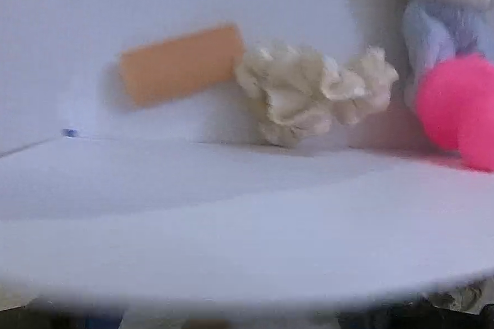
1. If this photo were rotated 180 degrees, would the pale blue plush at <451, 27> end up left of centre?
yes
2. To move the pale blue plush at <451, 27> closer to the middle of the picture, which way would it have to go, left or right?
left
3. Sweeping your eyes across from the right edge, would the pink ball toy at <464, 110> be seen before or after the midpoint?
before
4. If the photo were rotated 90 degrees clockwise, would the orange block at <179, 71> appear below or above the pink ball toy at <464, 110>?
above
